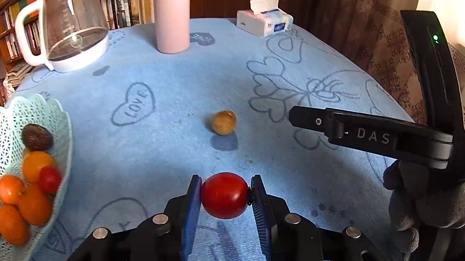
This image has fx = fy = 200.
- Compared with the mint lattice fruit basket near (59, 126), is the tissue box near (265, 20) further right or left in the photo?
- right
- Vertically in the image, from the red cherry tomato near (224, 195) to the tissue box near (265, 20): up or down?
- up
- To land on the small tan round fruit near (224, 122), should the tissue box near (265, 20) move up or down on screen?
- down
